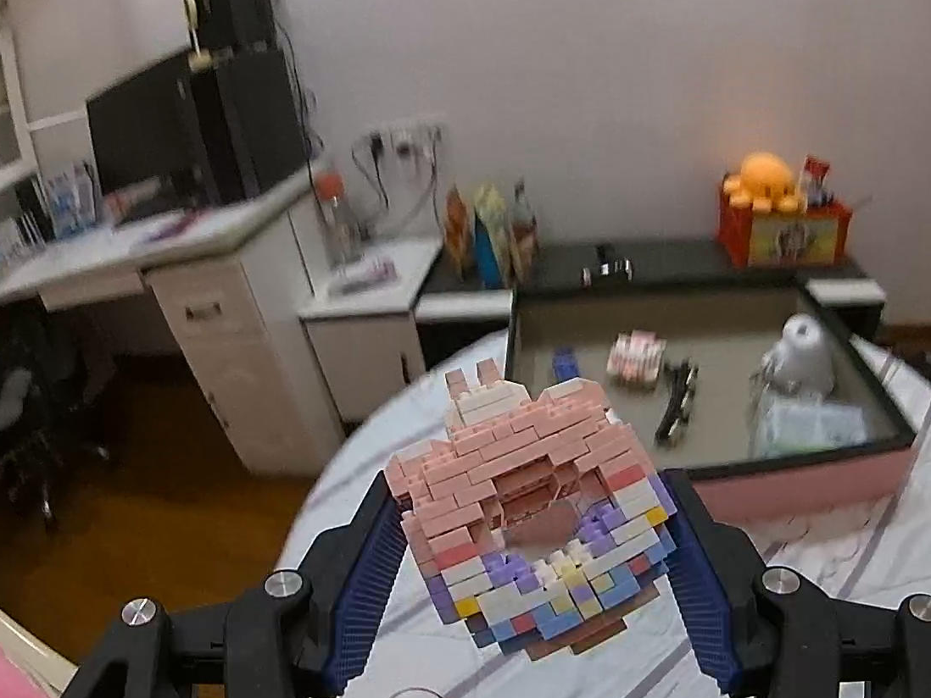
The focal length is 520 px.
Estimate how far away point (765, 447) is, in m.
0.325
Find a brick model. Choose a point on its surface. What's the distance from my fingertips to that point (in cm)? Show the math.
Where the fingertips would meet: at (525, 482), depth ≈ 13.1 cm
Brick model: at (545, 470), depth ≈ 10.1 cm
Forward = object depth − fingertip depth = 10.1 − 13.1 = -3.0 cm
Right of the fingertips ≈ 0.4 cm
Down from the fingertips ≈ -1.0 cm
Straight-line distance = √(forward² + right² + down²) = √((-3.0)² + 0.4² + (-1.0)²) = 3.2 cm
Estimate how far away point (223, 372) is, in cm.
114.9
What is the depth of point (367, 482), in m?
0.373
